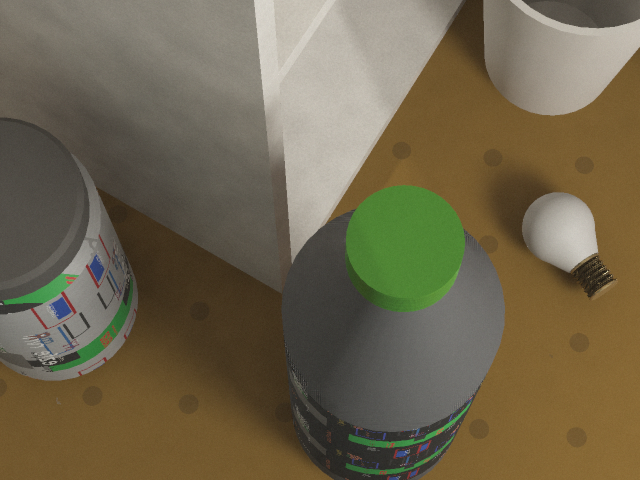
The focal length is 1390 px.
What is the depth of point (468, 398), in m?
0.42
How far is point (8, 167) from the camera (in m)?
0.45
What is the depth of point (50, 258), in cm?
43.6
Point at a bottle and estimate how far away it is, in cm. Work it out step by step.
Position in the image: (388, 335)
Edges: (284, 343), (503, 324)
Size in the image = √((503 - 284)² + (343 - 324)²) = 220 px
Physical size ≈ 6.4 cm
Distance from the camera = focal length · physical size / size in the image = 1390 · 6.4 / 220 = 40.4 cm
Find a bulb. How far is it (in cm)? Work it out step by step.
Position in the image: (567, 240)
Edges: (533, 202), (615, 284)
Size in the image = √((615 - 533)² + (284 - 202)²) = 116 px
Physical size ≈ 4.5 cm
Distance from the camera = focal length · physical size / size in the image = 1390 · 4.5 / 116 = 53.9 cm
